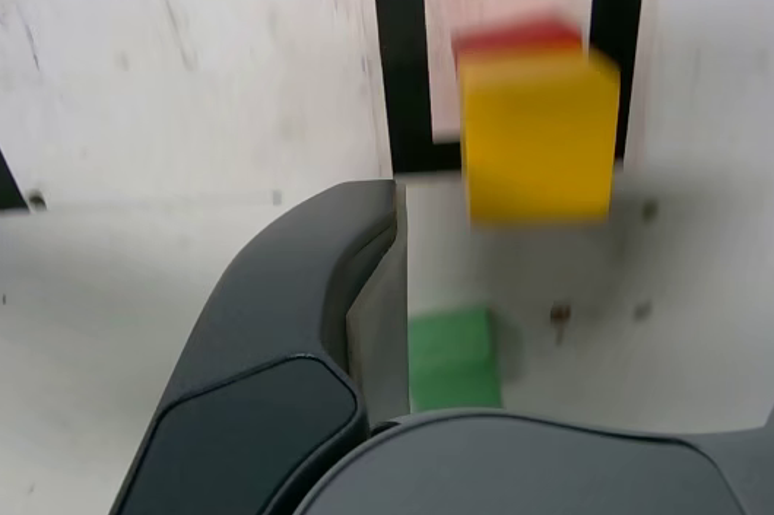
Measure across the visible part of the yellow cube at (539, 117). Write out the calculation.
Actual size ≈ 4.9 cm
Endpoints: (538, 51), (543, 219)
Size in pixels = sqrt((543 - 538)^2 + (219 - 51)^2) = 168 px
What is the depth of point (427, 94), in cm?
22.5
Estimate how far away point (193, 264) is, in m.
0.271
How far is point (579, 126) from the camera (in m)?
0.150
